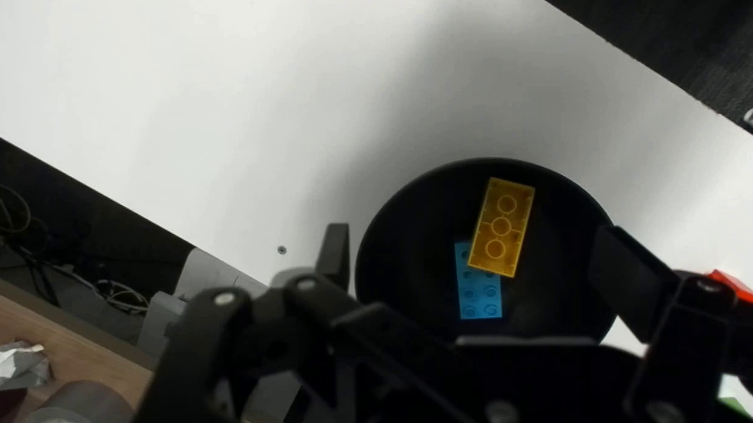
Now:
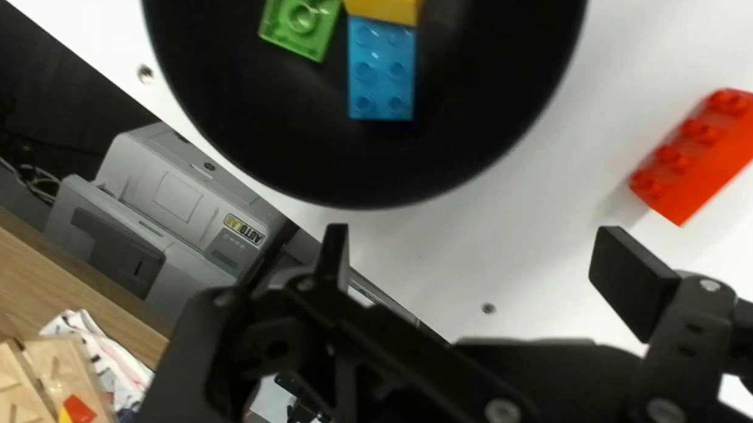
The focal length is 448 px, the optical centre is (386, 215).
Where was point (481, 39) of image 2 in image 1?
[540, 264]
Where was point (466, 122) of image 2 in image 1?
[540, 320]
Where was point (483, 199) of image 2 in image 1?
hidden
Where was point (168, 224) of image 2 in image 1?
hidden
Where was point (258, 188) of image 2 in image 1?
hidden
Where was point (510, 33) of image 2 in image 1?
[561, 269]
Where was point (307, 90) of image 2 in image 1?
[427, 299]
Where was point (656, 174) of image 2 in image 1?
hidden
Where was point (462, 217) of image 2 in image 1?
hidden
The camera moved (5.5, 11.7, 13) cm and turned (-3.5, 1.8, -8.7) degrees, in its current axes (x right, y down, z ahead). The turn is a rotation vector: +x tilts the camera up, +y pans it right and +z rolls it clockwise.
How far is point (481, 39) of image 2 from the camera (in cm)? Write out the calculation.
Match in image 1: (540, 264)
Lens distortion: small
With the camera's turn undone = (540, 264) rotated by (3.5, -1.8, 8.7) degrees = (517, 257)
Disparity in y = 257 − 39 = 218 px
Pixels from centre = 257 − 215 = 42 px
Depth = (focal length × move down − pixels from centre × move ahead) / disparity = (448 × 11.7 − 42 × 13) / 218 = (5241.6 − 546) / 218 = 4695.6 / 218 = 21.5 cm
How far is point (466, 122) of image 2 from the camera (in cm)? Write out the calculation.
Match in image 1: (540, 320)
Lens distortion: small
With the camera's turn undone = (540, 320) rotated by (3.5, -1.8, 8.7) degrees = (507, 311)
Disparity in y = 311 − 122 = 189 px
Pixels from centre = 311 − 215 = 96 px
Depth = (focal length × move down − pixels from centre × move ahead) / disparity = (448 × 11.7 − 96 × 13) / 189 = (5241.6 − 1248) / 189 = 3993.6 / 189 = 21.1 cm
